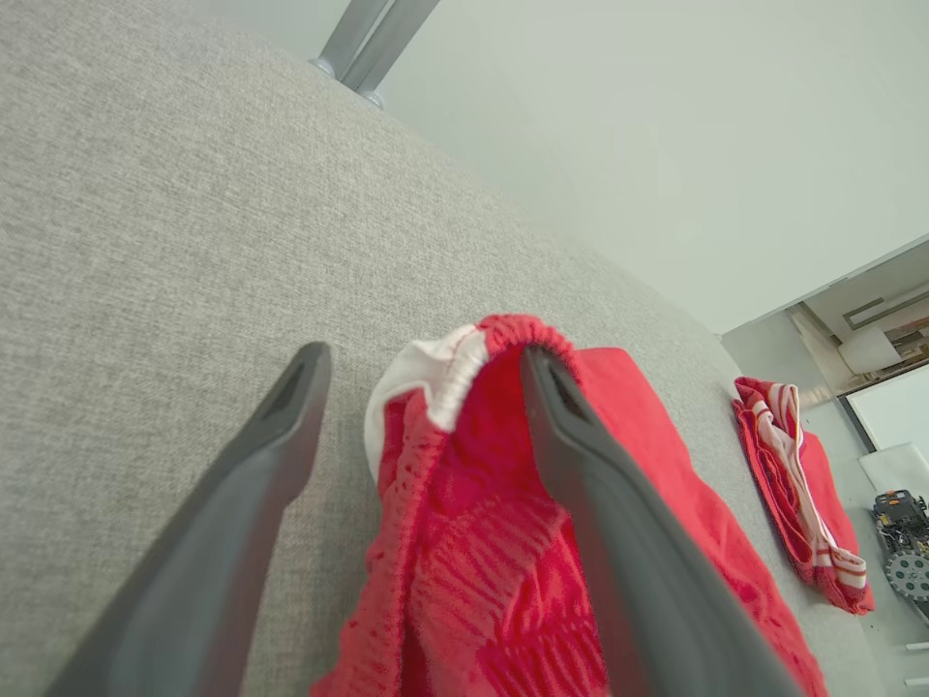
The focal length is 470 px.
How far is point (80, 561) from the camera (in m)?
0.096
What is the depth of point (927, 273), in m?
3.215
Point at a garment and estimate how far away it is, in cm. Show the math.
Pixel: (786, 456)
Opposite edges: (752, 378), (852, 612)
Apparent span = sqrt((852 - 752)^2 + (612 - 378)^2) = 254 px
Real span: about 19.0 cm
Distance from the camera = focal length * real span / apparent span = 470 * 19.0 / 254 = 35.2 cm
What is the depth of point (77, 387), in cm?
11.1
